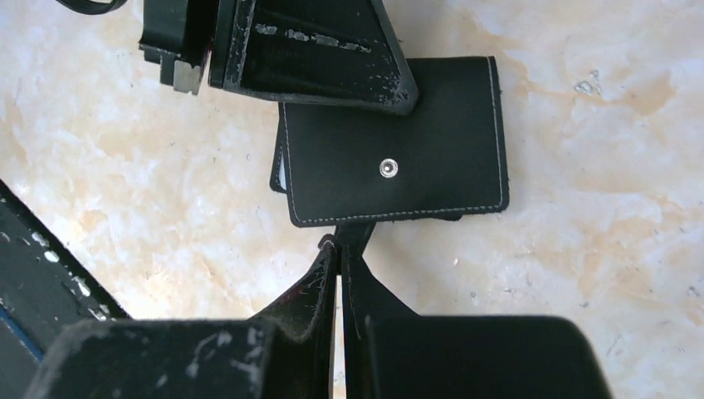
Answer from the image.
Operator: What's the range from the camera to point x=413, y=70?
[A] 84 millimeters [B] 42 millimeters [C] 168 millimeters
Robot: [C]
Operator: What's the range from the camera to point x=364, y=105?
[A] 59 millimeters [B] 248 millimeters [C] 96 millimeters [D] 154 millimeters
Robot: [D]
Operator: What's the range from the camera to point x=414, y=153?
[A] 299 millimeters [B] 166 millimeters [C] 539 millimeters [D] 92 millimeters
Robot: [B]
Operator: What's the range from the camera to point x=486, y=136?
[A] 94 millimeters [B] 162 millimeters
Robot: [B]
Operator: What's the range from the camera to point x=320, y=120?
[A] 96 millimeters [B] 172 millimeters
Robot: [B]
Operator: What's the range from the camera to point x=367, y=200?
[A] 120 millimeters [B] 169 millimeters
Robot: [B]
